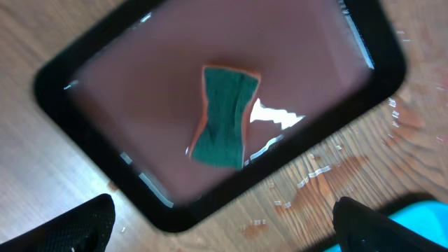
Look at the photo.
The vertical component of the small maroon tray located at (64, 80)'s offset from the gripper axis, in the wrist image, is 21 millimetres up.
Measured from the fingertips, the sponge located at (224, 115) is 137 millimetres away.
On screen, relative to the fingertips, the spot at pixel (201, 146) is higher.
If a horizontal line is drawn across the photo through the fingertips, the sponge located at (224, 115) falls above it.
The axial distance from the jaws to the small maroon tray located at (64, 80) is 125 millimetres.
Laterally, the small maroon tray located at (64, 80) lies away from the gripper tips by 141 millimetres to the left.
